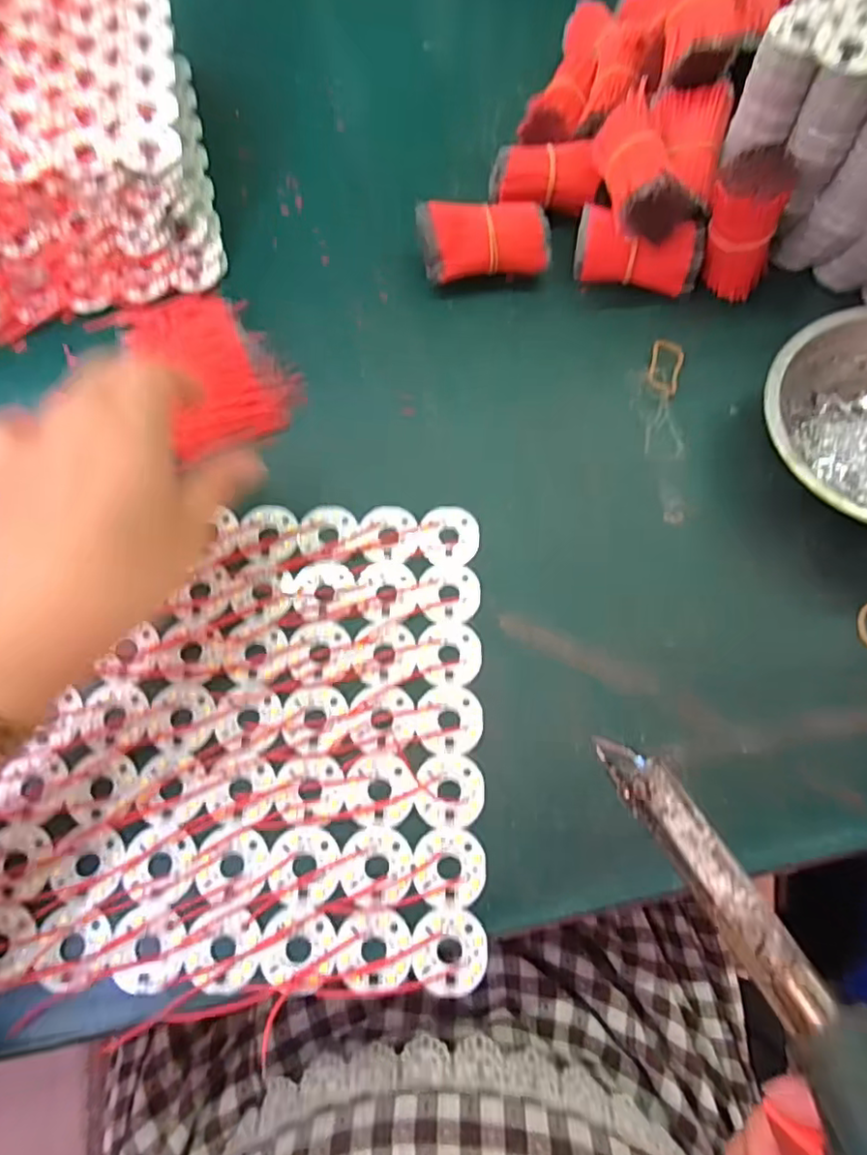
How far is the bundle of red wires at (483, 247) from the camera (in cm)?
36.1
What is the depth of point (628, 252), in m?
0.344
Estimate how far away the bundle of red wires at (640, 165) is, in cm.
33.2
